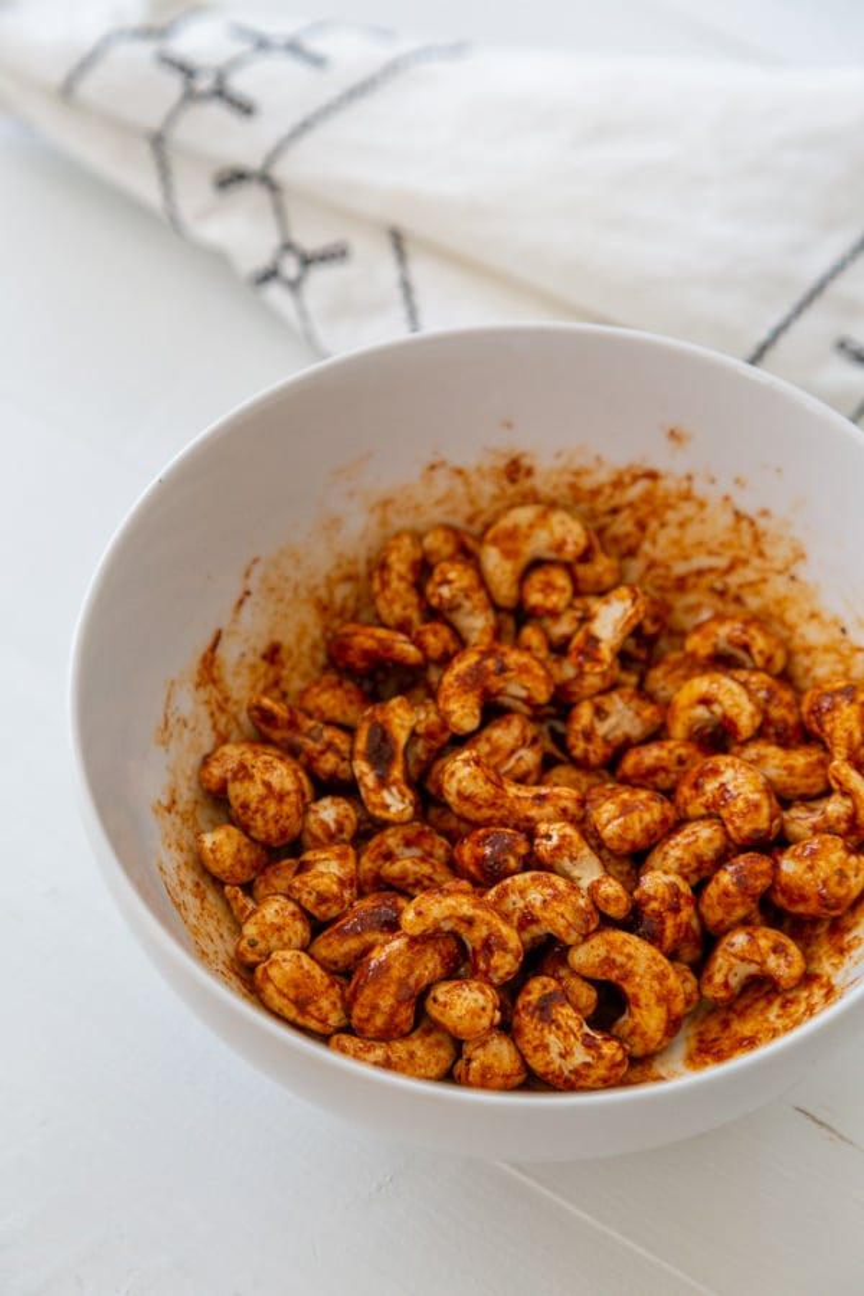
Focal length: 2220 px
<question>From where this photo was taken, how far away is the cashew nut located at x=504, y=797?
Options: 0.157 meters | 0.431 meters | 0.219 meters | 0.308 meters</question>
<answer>0.431 meters</answer>
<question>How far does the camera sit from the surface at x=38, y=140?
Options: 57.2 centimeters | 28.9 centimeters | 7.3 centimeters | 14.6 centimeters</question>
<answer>57.2 centimeters</answer>
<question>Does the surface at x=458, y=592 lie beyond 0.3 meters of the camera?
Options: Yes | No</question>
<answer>Yes</answer>
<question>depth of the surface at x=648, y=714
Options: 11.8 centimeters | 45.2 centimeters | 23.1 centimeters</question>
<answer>45.2 centimeters</answer>
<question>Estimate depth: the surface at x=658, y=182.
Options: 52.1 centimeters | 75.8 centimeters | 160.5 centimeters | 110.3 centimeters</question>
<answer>52.1 centimeters</answer>
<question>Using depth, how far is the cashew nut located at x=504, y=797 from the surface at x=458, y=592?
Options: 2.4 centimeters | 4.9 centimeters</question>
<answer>4.9 centimeters</answer>
